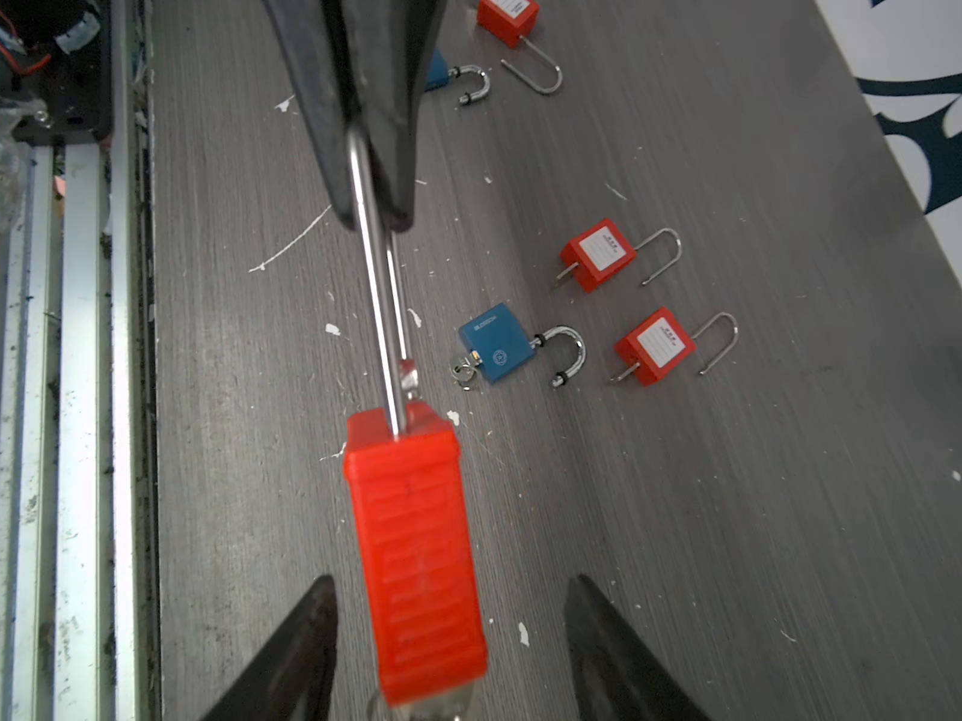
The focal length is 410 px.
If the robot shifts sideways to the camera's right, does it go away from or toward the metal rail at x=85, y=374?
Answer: away from
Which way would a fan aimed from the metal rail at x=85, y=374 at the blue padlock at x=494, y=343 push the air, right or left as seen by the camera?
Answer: right
